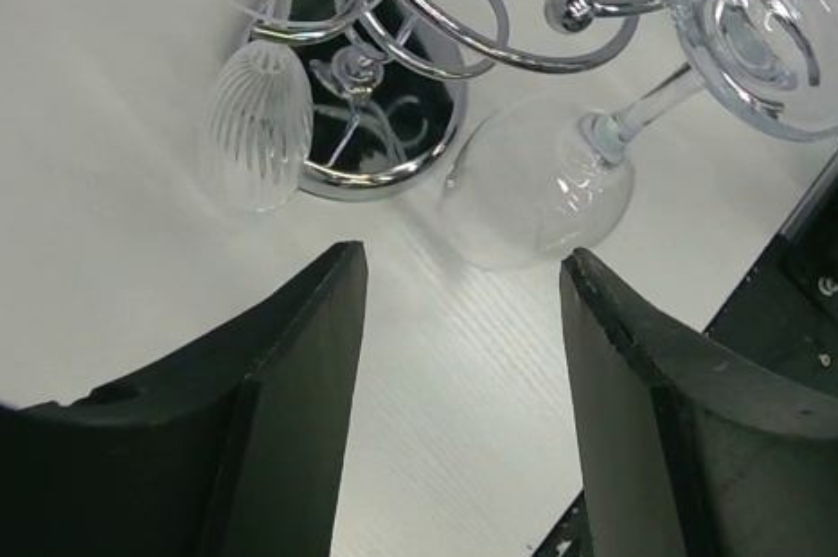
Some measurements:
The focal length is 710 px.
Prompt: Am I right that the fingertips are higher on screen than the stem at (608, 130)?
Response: no

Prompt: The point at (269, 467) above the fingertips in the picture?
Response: no

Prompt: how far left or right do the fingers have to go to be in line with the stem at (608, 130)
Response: right: 5.7 centimetres

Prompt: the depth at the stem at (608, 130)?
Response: about 27.1 centimetres

